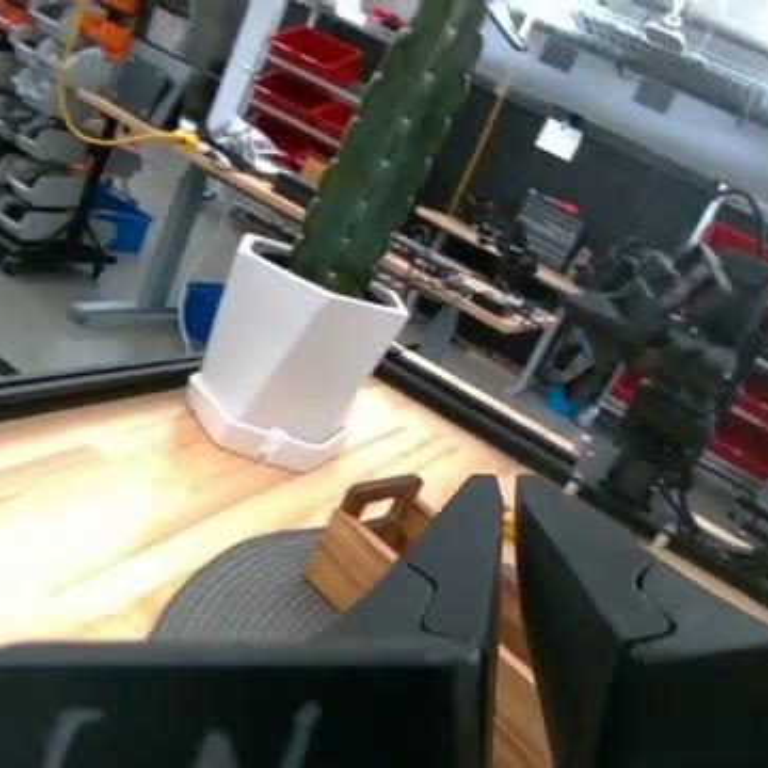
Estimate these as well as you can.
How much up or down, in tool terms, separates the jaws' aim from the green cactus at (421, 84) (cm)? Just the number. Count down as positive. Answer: -9.0
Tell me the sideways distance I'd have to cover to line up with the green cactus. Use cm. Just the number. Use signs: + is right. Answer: -2.9
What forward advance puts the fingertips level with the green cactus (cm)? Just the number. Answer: 40.1
